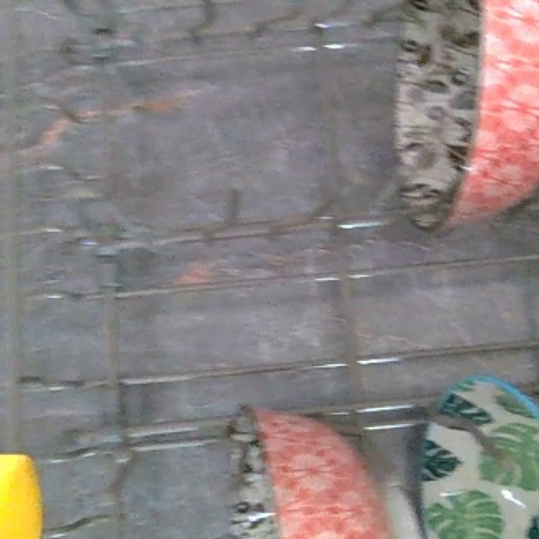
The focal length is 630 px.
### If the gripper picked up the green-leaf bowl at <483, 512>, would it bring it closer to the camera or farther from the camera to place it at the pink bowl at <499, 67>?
closer

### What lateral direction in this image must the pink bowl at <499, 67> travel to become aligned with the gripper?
left

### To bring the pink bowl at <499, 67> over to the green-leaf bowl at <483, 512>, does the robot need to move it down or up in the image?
down

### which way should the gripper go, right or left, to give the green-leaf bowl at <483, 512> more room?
left

